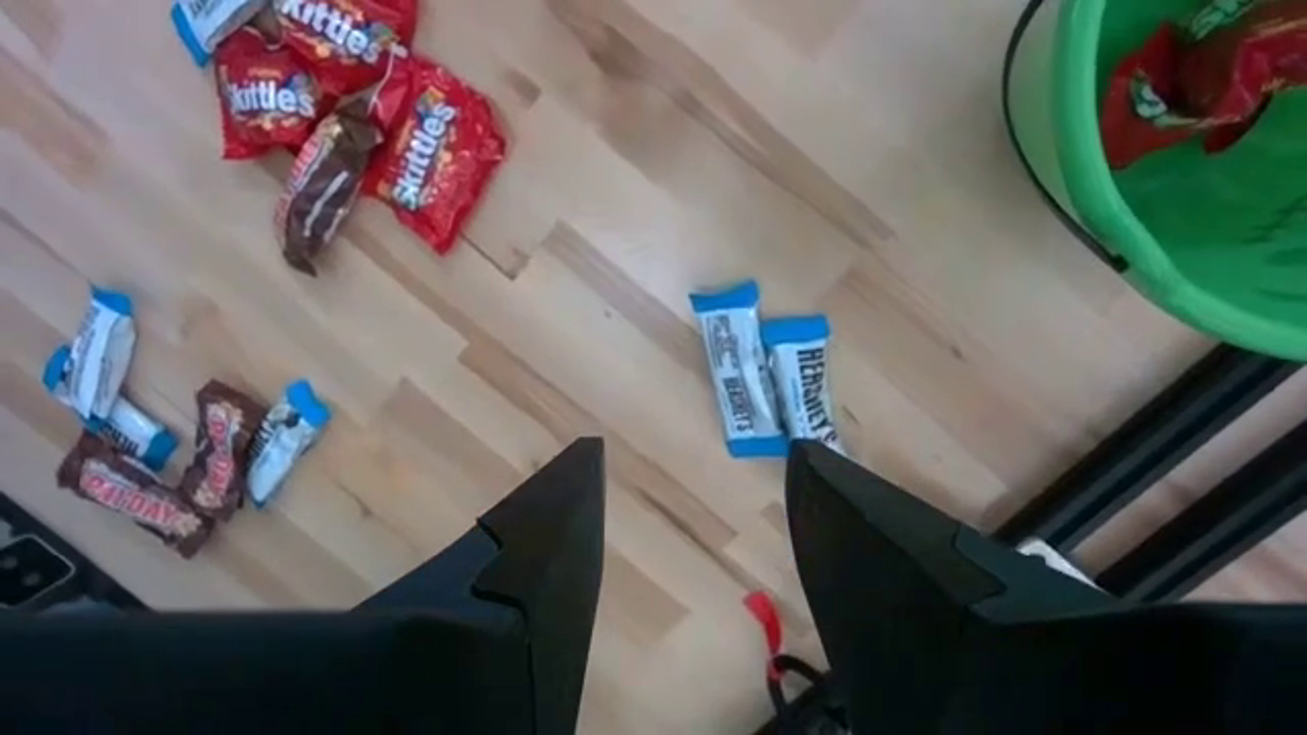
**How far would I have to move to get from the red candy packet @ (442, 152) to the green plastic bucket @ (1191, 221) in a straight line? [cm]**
About 34.3 cm.

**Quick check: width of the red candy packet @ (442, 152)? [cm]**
About 5.9 cm.

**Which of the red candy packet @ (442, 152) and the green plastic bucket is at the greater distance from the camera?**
The red candy packet.

